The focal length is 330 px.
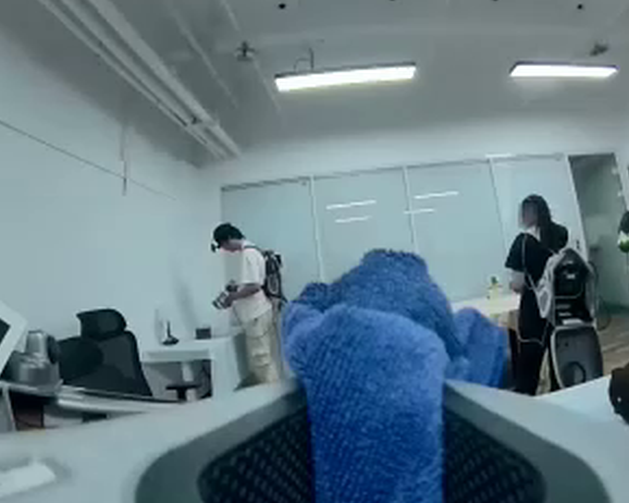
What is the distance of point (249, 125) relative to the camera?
3800 mm

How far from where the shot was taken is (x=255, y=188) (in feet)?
12.271

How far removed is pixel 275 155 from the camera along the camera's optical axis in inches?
147.12

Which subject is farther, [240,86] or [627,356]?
[240,86]

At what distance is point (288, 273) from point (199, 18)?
8.770ft

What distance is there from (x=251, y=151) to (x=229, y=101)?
67.8 cm

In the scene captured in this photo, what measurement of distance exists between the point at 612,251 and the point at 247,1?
541.5 centimetres

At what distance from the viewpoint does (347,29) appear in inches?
110.56

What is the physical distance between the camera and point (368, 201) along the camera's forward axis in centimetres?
356.8

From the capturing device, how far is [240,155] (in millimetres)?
3751

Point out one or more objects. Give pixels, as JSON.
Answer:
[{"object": "cloth", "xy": [373, 484]}]

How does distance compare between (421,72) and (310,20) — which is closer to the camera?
(310,20)

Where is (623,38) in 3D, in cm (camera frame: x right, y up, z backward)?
(348.4, 246.3, -227.3)

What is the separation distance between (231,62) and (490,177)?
3.194 m

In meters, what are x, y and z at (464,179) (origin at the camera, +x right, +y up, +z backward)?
(1.719, 0.822, -3.452)

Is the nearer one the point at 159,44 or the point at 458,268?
the point at 159,44

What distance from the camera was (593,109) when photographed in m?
3.259

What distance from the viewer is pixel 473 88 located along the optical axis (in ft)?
11.426
